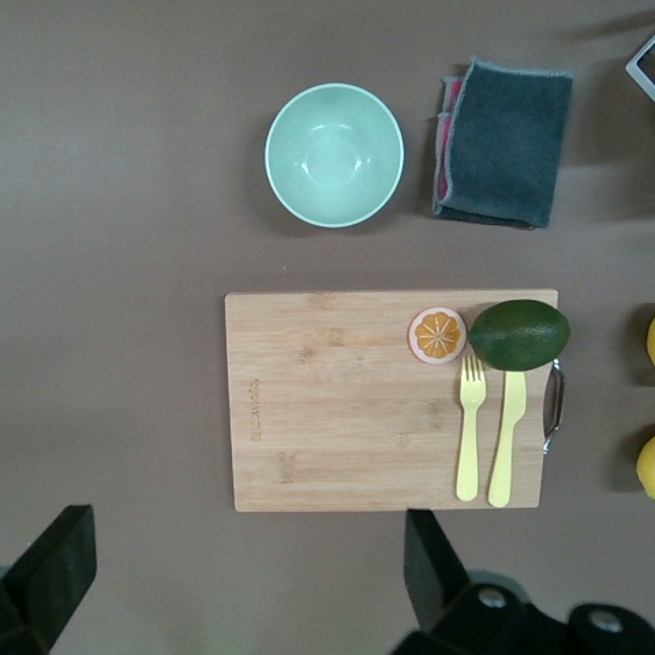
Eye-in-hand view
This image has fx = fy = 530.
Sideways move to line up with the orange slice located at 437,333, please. Estimate: 16.0cm to the right.
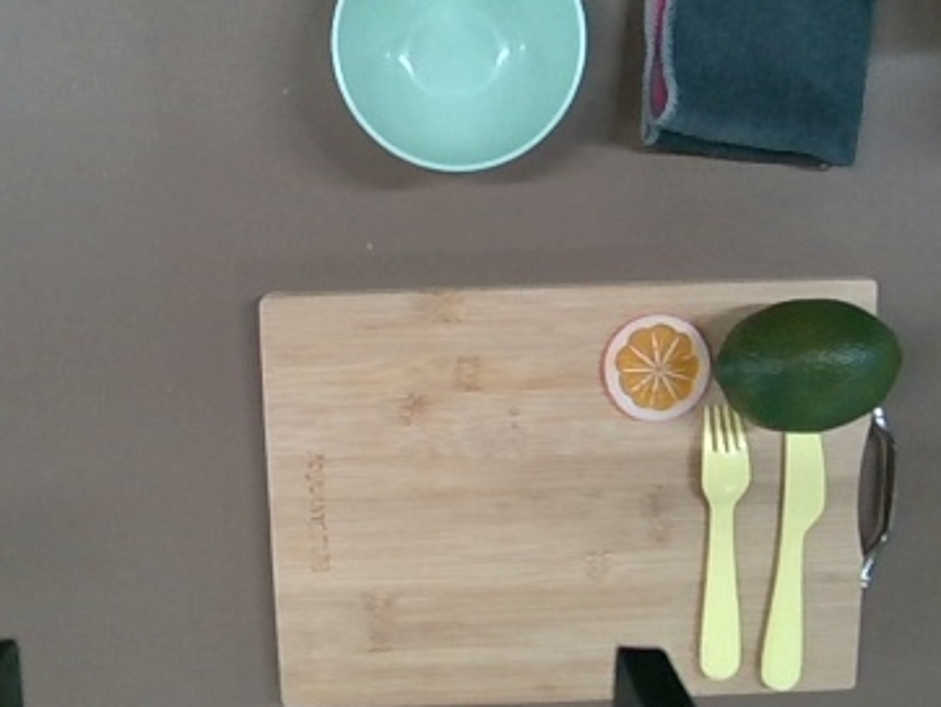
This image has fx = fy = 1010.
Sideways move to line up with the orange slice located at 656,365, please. Estimate: 15.4cm to the right.
